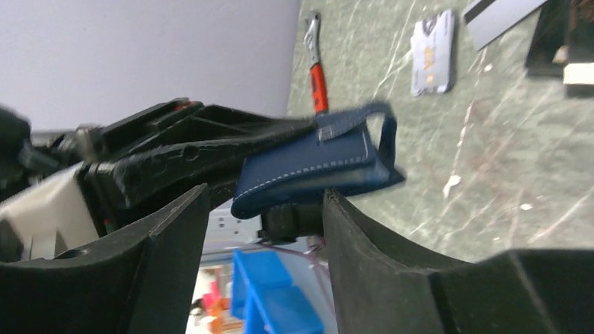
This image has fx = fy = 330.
[request] find the forward offset of the card holder at pixel column 332, row 159 from the fingertips along the gripper's axis
[reply] approximately 26 mm
[request] Is the card holder at pixel column 332, row 159 to the gripper's left or to its right?
[reply] right
